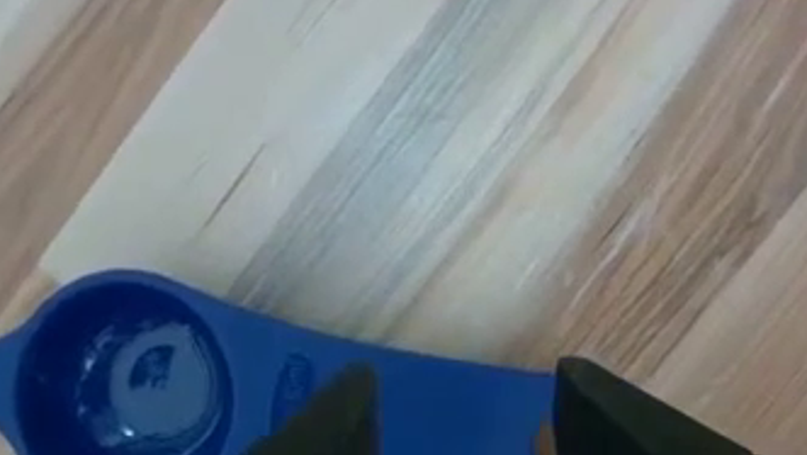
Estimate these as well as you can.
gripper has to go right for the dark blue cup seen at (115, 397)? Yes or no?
no
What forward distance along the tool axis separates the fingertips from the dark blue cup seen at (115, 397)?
6.3 centimetres
